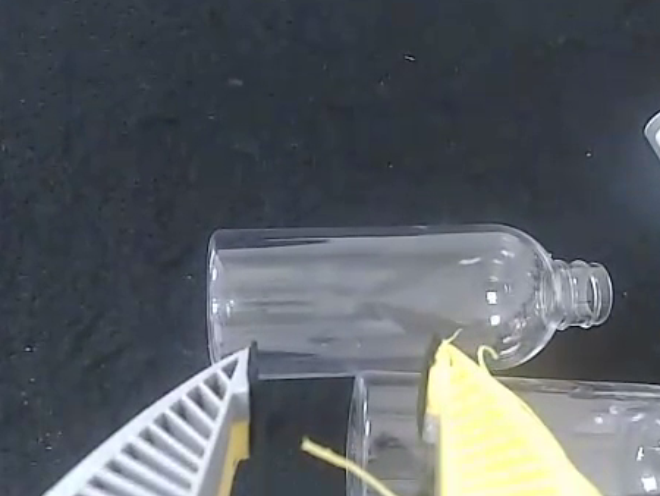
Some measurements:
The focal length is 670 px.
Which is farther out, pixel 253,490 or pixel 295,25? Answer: pixel 295,25
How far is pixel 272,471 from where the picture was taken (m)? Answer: 0.189
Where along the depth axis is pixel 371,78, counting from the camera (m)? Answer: 0.264
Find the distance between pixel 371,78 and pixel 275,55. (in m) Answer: 0.040
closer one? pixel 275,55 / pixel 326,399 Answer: pixel 326,399
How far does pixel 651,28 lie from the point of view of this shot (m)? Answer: 0.283
